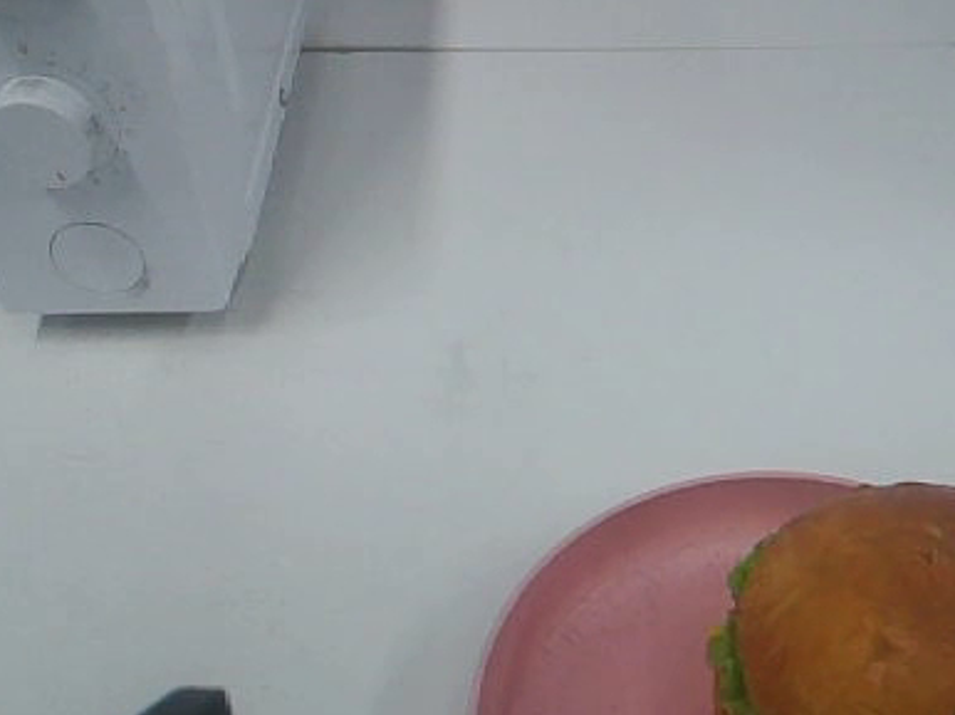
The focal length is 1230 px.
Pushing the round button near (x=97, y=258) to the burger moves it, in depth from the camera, closer
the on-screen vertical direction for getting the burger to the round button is up
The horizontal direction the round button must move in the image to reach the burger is right.
